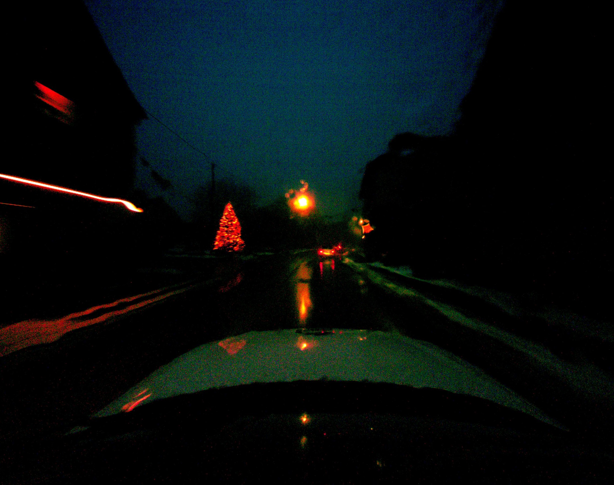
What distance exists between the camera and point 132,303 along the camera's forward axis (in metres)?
5.26

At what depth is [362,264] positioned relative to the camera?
15.6 metres

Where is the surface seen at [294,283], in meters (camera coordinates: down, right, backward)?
(1.57, -0.66, -8.74)

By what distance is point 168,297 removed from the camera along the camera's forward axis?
19.8 feet

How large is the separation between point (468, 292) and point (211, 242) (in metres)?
24.5

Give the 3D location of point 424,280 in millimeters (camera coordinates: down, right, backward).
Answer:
(1421, 4083, -8286)

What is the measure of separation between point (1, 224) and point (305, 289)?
6.78 meters

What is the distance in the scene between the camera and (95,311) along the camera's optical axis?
4691 mm

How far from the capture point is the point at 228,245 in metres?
22.0

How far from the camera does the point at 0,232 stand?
4410 millimetres

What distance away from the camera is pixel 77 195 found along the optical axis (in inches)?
190

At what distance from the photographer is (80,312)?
4607mm

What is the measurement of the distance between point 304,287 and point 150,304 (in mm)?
4228

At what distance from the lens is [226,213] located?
22566mm

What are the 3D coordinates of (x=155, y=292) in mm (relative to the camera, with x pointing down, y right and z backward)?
(1339, -4111, -6081)
